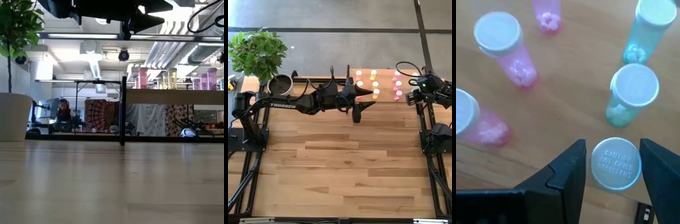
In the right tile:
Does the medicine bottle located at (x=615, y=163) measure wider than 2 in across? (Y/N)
N

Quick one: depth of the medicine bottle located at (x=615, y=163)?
Around 3.9 in

